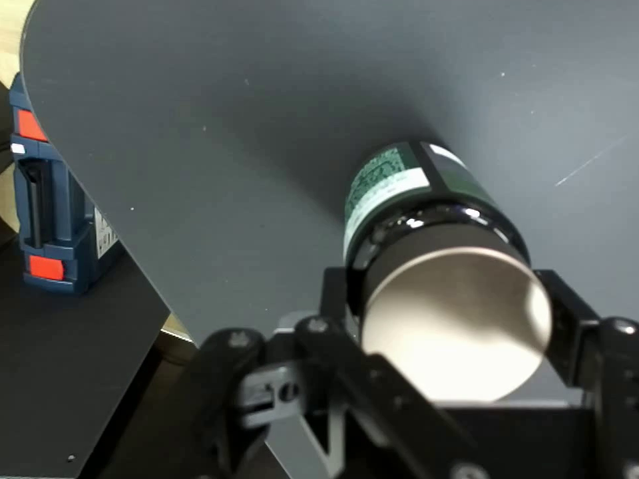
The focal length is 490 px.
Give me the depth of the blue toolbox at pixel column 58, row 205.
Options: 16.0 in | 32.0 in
32.0 in
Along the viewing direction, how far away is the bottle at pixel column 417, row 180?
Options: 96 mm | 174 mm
174 mm
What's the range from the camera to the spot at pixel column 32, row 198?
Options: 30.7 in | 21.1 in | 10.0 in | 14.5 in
30.7 in
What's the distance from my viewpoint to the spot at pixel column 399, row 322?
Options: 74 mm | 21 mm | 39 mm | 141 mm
141 mm
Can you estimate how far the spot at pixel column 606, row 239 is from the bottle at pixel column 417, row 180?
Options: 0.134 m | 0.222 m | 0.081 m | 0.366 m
0.134 m
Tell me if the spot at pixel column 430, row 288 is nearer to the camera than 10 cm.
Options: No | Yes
No
